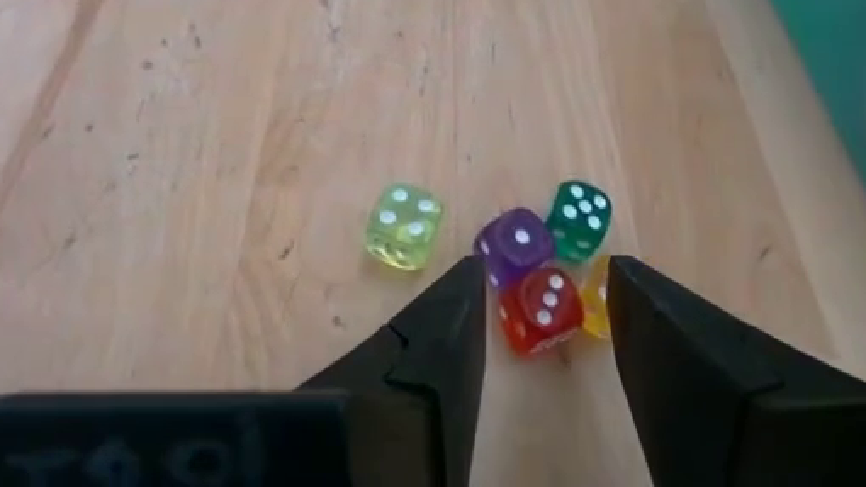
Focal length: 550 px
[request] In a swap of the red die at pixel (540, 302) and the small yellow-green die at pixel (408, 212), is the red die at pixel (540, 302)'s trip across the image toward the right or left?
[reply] left
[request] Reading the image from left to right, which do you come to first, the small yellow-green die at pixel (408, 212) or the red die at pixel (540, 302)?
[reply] the small yellow-green die
